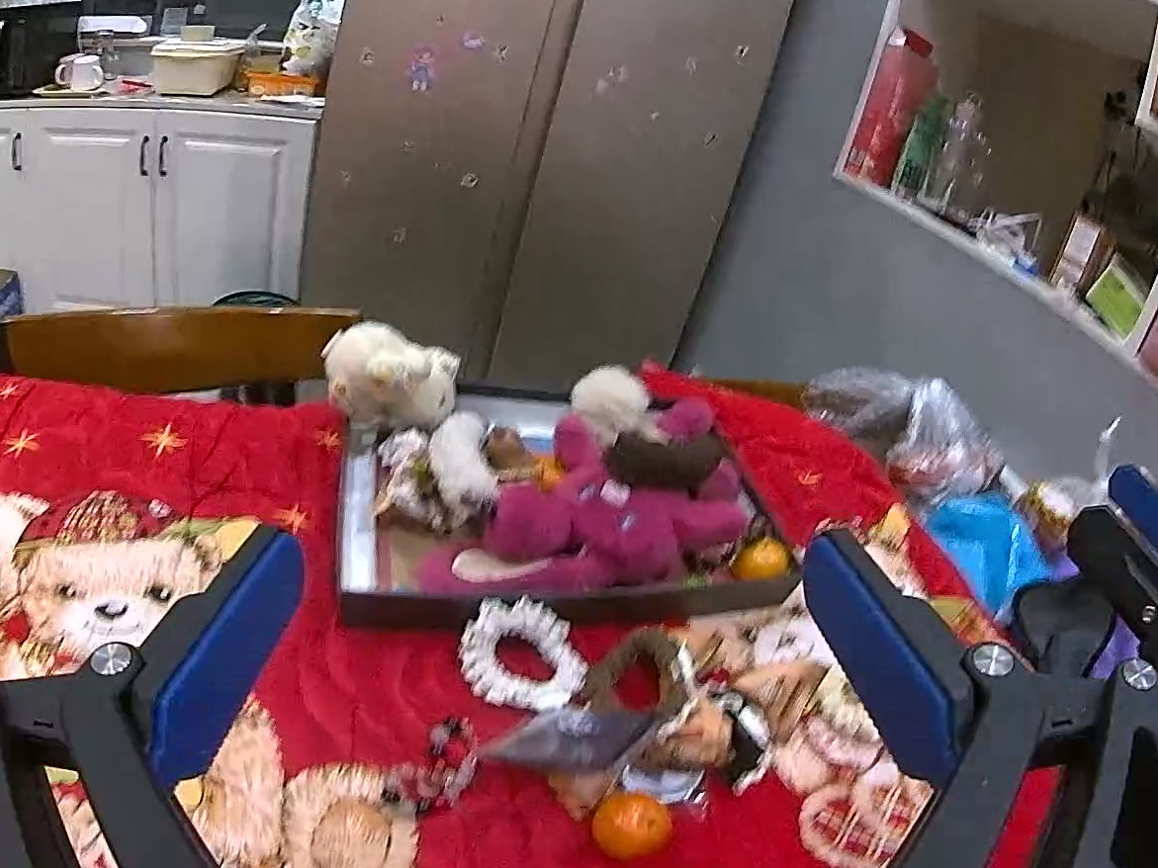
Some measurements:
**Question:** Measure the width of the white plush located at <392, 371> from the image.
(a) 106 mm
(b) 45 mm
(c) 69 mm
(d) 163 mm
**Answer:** (c)

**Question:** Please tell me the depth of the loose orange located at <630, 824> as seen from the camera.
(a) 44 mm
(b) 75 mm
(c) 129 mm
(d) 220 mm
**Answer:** (d)

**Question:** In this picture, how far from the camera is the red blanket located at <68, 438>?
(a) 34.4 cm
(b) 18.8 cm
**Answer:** (a)

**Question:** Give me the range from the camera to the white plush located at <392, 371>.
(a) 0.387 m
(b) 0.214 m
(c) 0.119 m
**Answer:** (a)

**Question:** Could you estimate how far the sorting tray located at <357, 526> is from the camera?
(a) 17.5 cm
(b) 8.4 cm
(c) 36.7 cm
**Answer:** (c)

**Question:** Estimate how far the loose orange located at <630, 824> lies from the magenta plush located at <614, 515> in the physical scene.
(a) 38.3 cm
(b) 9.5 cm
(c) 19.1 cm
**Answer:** (c)

